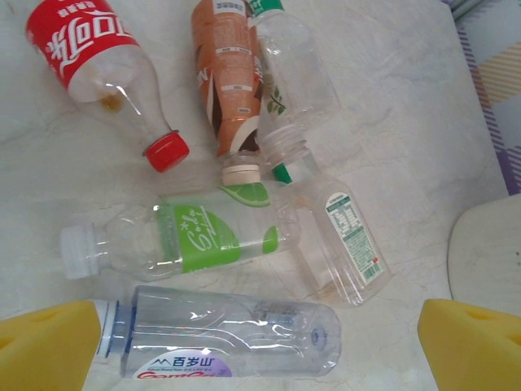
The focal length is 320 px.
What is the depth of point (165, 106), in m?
0.28
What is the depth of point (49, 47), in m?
0.21
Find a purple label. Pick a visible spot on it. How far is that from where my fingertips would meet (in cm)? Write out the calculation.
Where the fingertips would meet: pixel (258, 317), depth ≈ 9.3 cm
Purple label: pixel (189, 362), depth ≈ 18.9 cm
Forward = object depth - fingertip depth = 18.9 - 9.3 = 9.6 cm
Right of the fingertips ≈ -4.0 cm
Down from the fingertips ≈ 6.4 cm
Straight-line distance = √(forward² + right² + down²) = √(9.6² + (-4.0)² + 6.4²) = 12.2 cm
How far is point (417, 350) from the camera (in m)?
0.34
